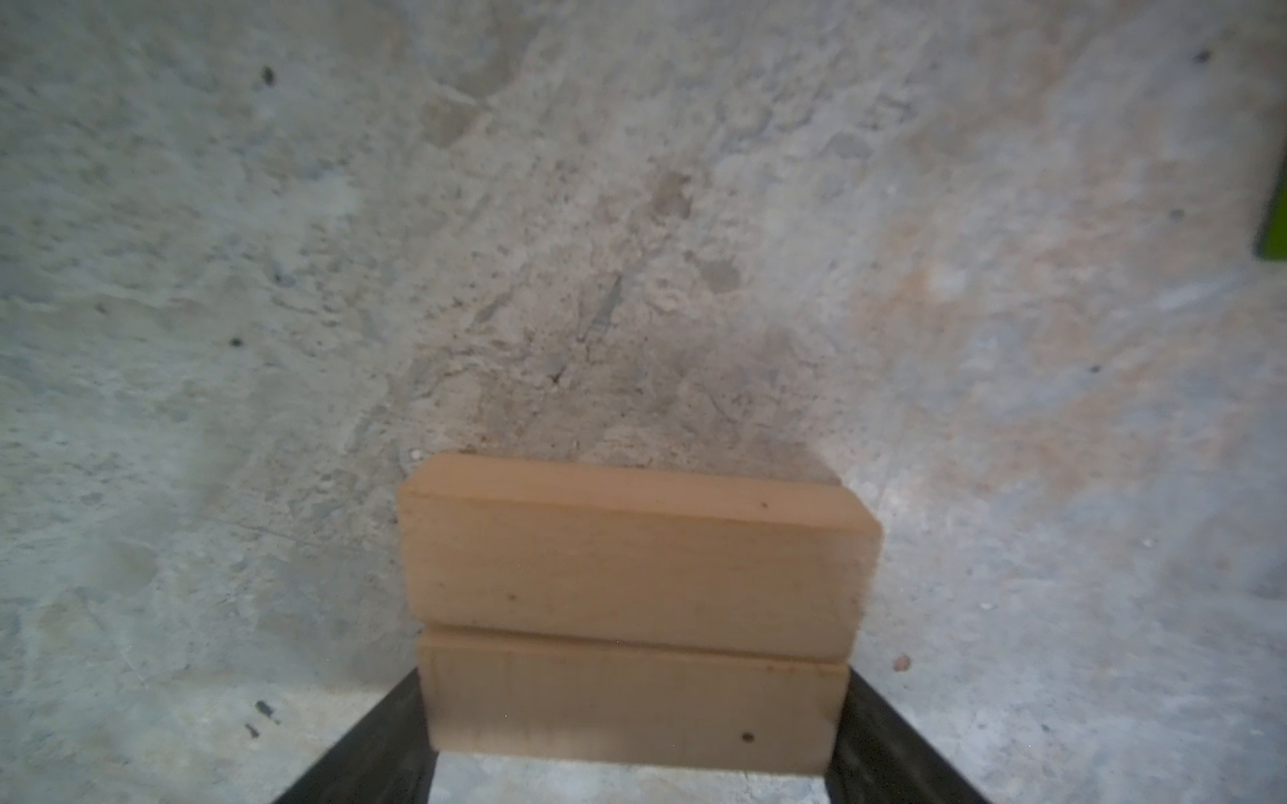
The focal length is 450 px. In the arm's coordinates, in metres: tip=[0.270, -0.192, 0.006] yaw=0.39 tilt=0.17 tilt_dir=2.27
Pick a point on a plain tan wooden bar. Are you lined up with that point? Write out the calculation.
Plain tan wooden bar: at (529, 696)
Spot straight below the gripper: (616, 689)
Offset right in the image ≈ -0.014 m
Offset up in the image ≈ 0.010 m
Image right, in the arm's axes = (cos(yaw), sin(yaw)) = (cos(0.39), sin(0.39)) = (0.925, 0.380)
Image up, in the arm's axes = (-sin(yaw), cos(yaw)) = (-0.380, 0.925)
Move = offset right × image right + offset up × image up = -0.014 × (0.925, 0.380) + 0.010 × (-0.380, 0.925) = (-0.017, 0.004) m
Target = tip + move = (0.270, -0.192) + (-0.017, 0.004) = (0.253, -0.188) m
Length of the move = √((-0.017)² + 0.004²) = 0.017 m
Lined up (within 0.02 m)? 0.017 < 0.02, so yes
